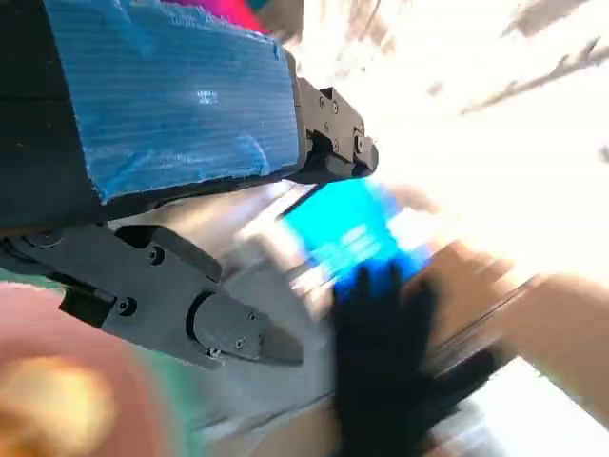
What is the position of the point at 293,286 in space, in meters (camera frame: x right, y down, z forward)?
(-0.027, 0.153, 1.035)

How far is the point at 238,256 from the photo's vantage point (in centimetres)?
111.1

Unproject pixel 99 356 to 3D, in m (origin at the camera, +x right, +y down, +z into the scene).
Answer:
(-0.169, 0.104, 0.307)

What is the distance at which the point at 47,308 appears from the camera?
0.270 m

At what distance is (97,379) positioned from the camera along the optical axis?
30.7 centimetres

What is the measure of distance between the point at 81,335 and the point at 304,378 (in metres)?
0.897

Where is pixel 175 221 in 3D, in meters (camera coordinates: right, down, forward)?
(-0.789, -0.059, 2.305)

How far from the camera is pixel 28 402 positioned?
0.914 feet

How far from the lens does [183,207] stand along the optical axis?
2.492 metres

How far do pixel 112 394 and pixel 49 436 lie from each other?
0.048 metres

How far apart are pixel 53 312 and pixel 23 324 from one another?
1.9 cm

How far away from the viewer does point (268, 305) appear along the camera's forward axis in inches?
41.22

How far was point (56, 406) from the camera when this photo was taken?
289mm

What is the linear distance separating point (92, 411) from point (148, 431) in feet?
0.158

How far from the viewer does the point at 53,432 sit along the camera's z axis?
0.285 m

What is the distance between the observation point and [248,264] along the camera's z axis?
1.054 metres
